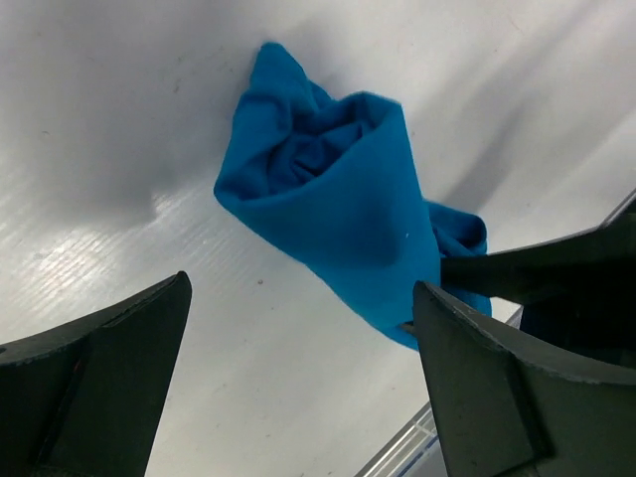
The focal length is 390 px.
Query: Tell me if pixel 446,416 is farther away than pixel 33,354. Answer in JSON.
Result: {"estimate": true}
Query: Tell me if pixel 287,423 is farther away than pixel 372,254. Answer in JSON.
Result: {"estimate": true}
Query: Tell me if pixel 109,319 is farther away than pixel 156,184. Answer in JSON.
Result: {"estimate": false}
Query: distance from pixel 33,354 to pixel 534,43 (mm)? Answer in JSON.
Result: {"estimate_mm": 297}
